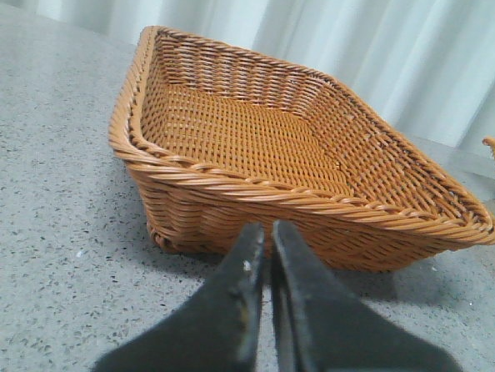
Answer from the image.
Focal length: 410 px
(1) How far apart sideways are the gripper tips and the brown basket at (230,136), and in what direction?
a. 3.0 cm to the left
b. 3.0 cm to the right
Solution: a.
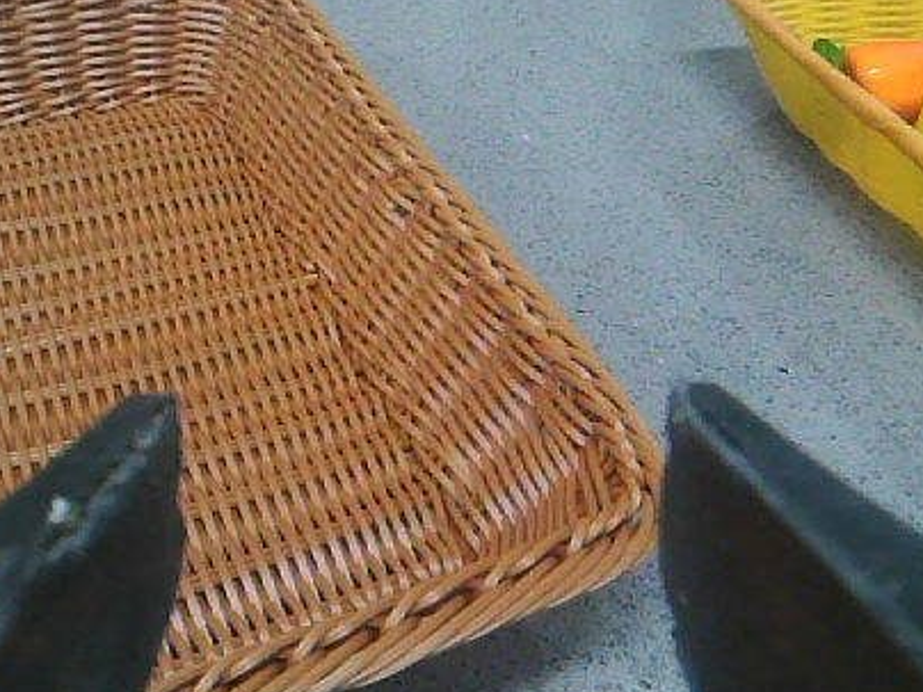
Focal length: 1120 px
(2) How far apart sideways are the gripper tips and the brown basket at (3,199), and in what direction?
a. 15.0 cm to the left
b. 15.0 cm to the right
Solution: a.
